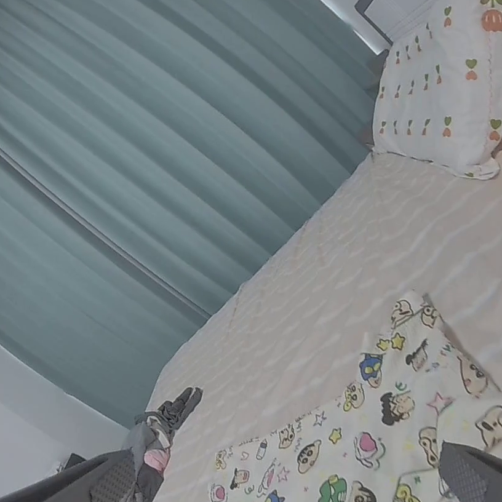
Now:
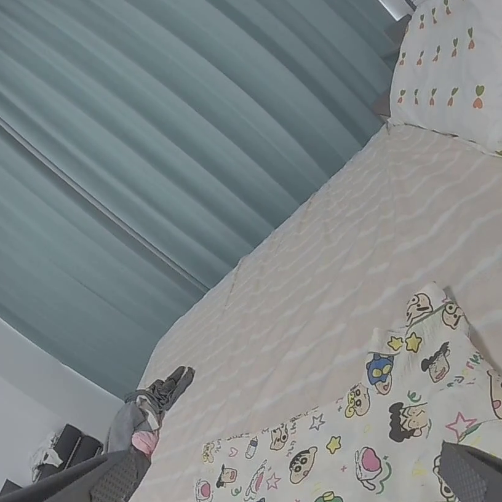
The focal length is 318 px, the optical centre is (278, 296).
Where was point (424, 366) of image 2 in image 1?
[408, 360]
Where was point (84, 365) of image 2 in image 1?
[88, 394]
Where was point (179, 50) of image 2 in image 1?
[177, 90]
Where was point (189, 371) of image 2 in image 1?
[197, 391]
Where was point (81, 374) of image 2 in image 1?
[85, 404]
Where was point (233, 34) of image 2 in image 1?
[226, 74]
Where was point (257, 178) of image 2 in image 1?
[253, 208]
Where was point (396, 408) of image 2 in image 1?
[386, 397]
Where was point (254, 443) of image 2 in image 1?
[264, 445]
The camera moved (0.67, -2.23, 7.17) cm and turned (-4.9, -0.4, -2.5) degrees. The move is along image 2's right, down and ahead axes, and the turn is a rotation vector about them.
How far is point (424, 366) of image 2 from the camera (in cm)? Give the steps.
Same point in image 1: (408, 360)
Lens distortion: too large to triangulate
Depth: about 35.5 cm
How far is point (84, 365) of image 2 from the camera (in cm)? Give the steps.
Same point in image 1: (88, 394)
Lens distortion: too large to triangulate
Depth: about 240.0 cm
